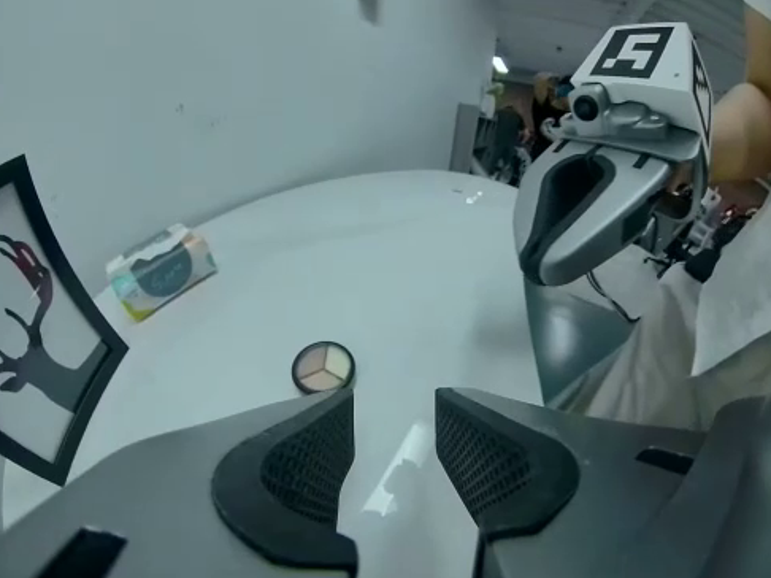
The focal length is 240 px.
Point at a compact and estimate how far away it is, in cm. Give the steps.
Location: (322, 369)
Opposite edges: (292, 371), (354, 362)
Size in pixels = sqrt((354 - 292)^2 + (371 - 362)^2) = 63 px
Physical size: about 4.8 cm
Depth = focal length * physical size / size in pixels = 240 * 4.8 / 63 = 18.3 cm
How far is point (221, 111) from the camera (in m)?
0.348
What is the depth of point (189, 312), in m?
0.220
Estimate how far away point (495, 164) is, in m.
1.584
